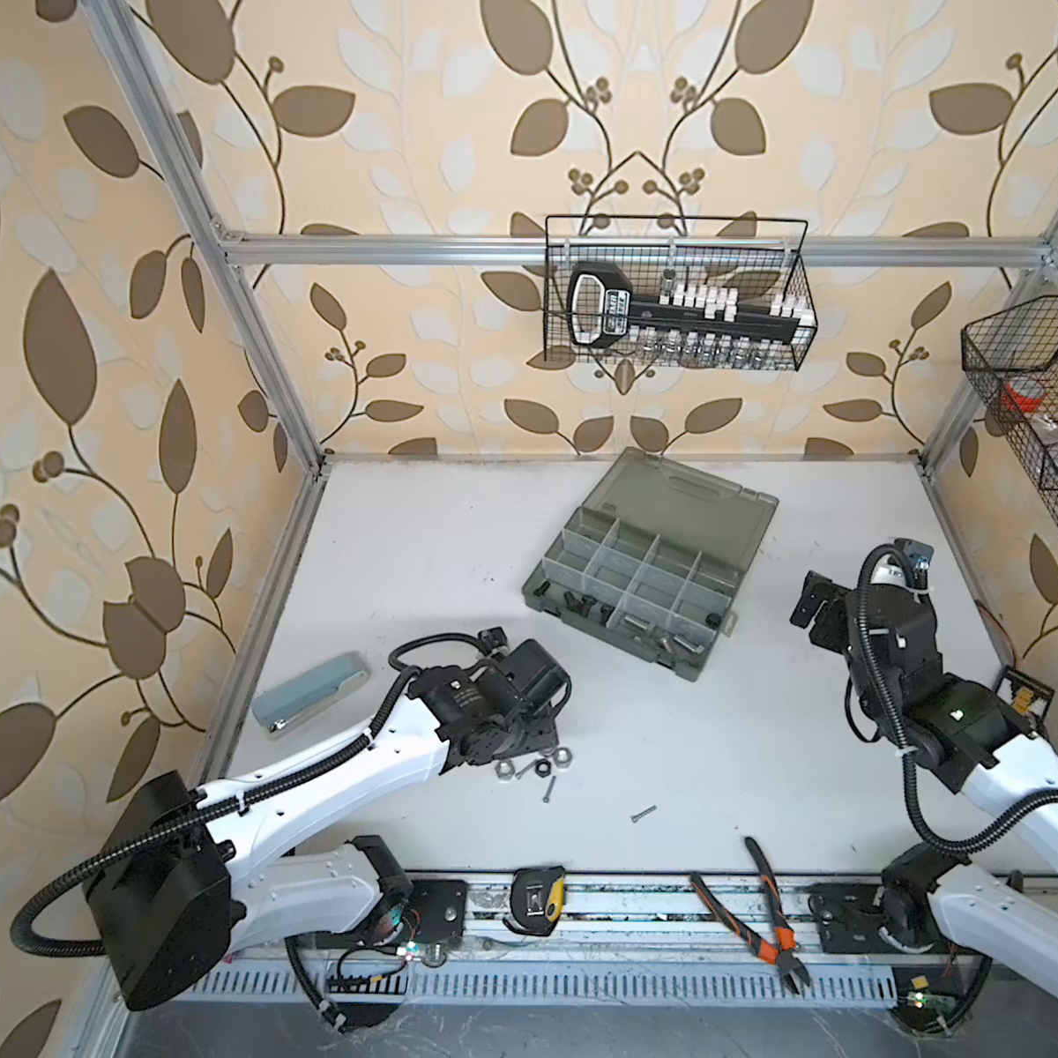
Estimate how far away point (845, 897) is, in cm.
76.6
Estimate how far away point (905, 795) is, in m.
0.524
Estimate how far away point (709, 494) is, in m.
1.181
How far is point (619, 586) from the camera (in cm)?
97.4
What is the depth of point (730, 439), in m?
1.227
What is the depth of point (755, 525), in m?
1.119
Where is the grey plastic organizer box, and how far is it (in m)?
(651, 559), 1.069 m
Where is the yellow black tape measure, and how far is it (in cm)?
(533, 889), 74.7 cm
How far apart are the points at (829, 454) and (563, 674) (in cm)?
83.4
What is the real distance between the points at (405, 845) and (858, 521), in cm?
87.7
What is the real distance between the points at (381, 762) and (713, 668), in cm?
57.3
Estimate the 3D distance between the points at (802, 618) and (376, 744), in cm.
46.7
